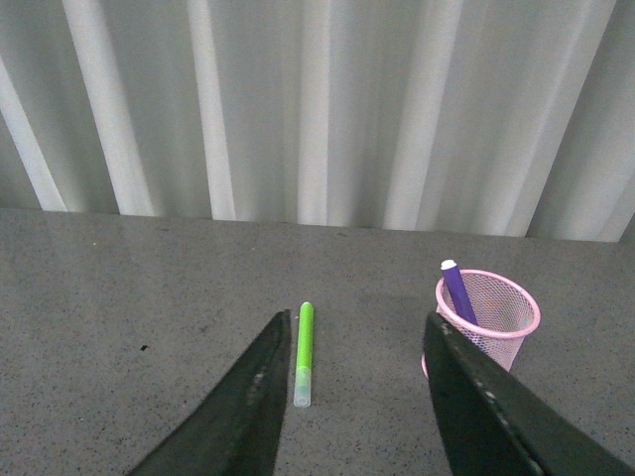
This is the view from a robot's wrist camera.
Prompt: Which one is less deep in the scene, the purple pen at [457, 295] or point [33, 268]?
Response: It looks like the purple pen at [457, 295] is nearer.

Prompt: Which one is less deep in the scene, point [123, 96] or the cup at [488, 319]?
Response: It looks like the cup at [488, 319] is nearer.

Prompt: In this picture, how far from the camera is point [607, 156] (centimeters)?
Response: It's about 58.3 cm away.

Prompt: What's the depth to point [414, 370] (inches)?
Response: It's 16.1 in away.

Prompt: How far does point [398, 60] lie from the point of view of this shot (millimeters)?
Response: It's about 553 mm away.

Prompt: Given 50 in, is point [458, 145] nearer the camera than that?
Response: yes

